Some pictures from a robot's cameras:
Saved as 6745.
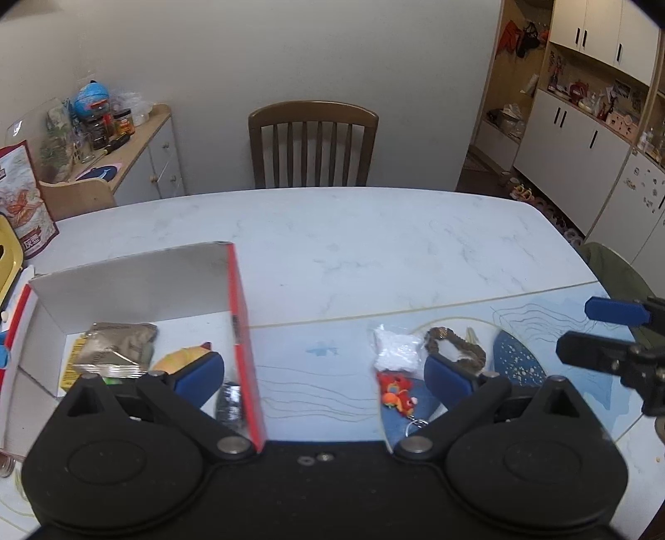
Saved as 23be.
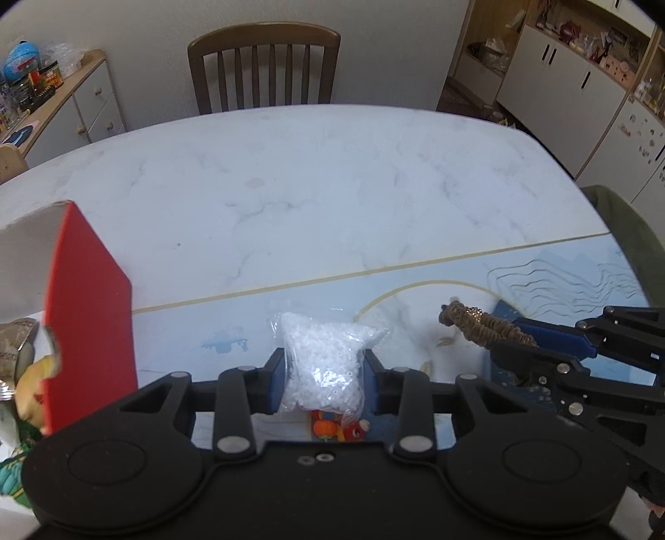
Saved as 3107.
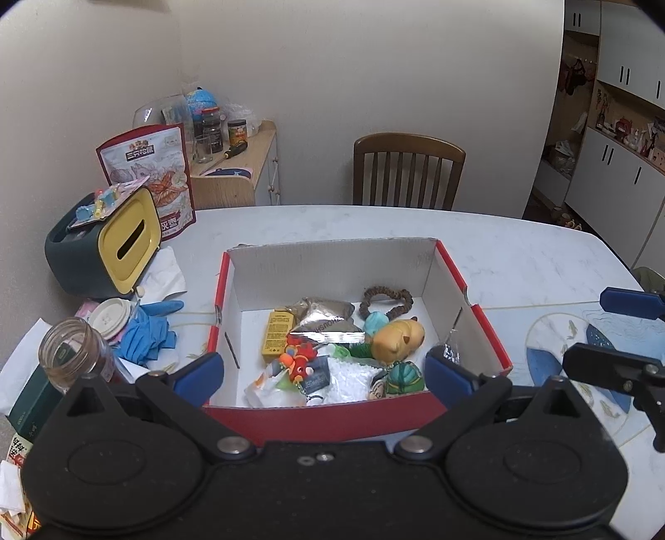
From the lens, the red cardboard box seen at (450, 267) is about 14.1 in away.
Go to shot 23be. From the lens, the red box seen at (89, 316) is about 6.0 in away.
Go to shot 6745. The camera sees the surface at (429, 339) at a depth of 14.1 in.
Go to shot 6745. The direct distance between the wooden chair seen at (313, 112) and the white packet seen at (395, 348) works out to 35.7 in.
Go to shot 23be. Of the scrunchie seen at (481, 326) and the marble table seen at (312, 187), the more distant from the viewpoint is the marble table.
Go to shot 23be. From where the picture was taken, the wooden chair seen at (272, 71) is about 31.7 in away.
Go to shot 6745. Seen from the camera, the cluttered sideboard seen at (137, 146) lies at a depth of 26.8 in.
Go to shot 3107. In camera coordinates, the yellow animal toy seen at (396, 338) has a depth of 13.7 in.
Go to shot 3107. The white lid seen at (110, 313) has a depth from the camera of 15.3 in.
